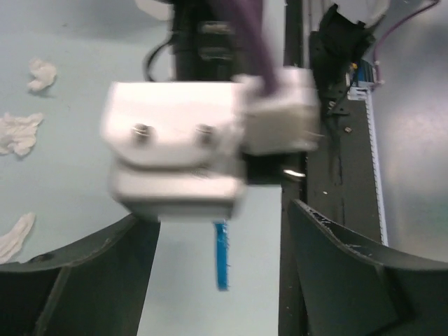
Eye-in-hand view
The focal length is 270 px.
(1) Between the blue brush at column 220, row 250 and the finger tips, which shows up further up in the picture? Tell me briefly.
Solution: In the picture, the finger tips appear further up.
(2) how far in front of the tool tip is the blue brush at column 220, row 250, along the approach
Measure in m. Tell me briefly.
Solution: 0.007 m along the approach axis.
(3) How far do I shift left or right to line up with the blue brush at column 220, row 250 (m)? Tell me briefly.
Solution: From here, 0.003 m left.
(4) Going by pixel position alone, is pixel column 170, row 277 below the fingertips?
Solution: Yes.
